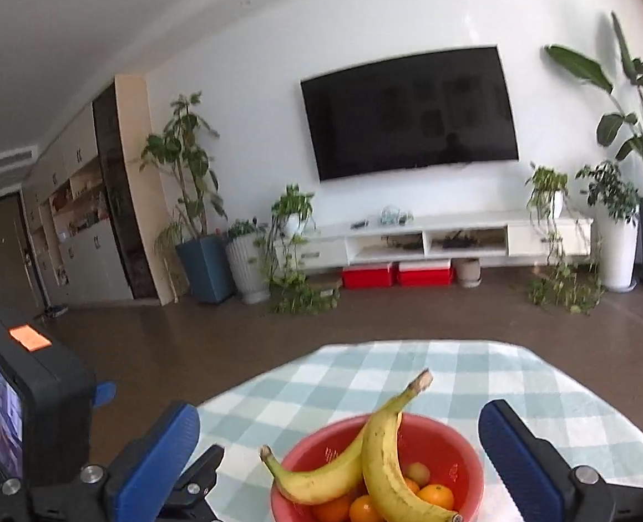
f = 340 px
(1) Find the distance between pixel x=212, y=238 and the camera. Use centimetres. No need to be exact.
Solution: 251 cm
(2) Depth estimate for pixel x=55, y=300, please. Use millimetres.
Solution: 3997 mm
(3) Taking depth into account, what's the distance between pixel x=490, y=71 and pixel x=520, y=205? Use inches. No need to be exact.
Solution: 35 in
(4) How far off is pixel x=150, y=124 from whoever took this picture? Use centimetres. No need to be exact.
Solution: 282 cm
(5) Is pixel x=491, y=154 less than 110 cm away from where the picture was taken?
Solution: nope
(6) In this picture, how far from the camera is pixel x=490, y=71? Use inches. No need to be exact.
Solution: 67 in
